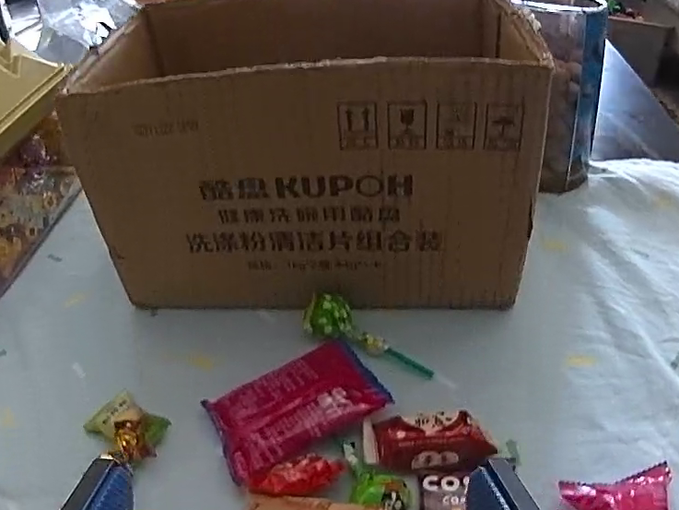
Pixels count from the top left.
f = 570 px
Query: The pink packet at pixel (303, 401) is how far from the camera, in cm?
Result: 26.1 cm
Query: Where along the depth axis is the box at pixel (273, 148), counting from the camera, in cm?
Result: 24.9 cm
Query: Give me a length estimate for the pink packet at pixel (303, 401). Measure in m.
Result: 0.078 m
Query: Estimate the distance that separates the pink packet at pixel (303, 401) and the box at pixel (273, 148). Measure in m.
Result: 0.117 m
